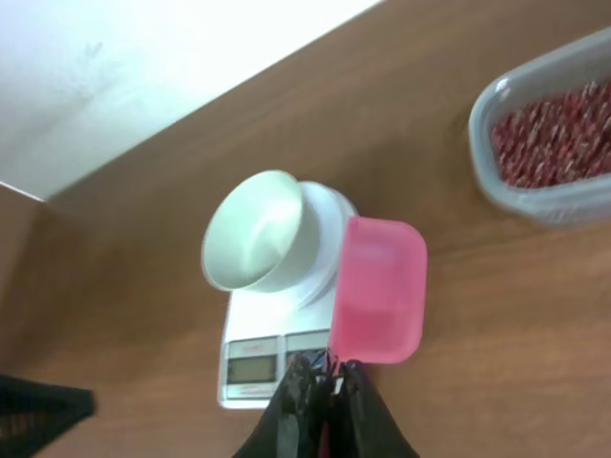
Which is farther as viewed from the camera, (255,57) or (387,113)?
(255,57)

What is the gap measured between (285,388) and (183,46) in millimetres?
692

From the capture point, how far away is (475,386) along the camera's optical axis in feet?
0.942

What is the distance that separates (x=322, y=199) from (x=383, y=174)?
0.238 feet

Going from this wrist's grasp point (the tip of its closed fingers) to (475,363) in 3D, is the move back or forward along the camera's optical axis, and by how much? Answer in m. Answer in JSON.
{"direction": "forward", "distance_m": 0.199}

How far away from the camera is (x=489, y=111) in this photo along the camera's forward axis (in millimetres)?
300

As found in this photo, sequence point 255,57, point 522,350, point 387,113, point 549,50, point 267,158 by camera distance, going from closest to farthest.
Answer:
point 522,350
point 549,50
point 387,113
point 267,158
point 255,57

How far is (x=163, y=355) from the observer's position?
0.516m

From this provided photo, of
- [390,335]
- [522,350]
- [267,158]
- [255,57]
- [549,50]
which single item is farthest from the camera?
[255,57]

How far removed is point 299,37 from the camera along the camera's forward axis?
24.91 inches

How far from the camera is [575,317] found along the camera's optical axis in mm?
266

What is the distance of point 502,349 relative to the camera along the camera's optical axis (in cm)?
28.6

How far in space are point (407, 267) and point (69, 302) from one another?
2.511 ft

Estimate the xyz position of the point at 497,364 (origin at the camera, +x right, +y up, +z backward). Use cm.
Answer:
(13.7, -9.7, -28.4)

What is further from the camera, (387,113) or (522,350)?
(387,113)

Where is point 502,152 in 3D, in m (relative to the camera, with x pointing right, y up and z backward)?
(0.145, 0.057, -0.294)

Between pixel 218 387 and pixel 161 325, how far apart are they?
14.9 cm

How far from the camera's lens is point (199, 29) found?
63.3 centimetres

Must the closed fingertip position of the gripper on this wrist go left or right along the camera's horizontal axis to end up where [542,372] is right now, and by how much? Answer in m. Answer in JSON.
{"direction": "right", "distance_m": 0.153}

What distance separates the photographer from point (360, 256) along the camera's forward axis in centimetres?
11.1

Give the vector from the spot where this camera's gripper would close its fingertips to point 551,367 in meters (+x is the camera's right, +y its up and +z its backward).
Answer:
(0.158, -0.058, -0.169)

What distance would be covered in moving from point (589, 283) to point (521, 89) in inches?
5.81

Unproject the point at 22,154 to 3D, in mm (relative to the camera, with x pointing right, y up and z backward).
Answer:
(-597, 158, -913)

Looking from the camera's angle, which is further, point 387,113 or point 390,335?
point 387,113

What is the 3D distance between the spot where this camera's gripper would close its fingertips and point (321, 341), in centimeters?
27.2

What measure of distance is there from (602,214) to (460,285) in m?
0.113

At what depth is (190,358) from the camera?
0.484m
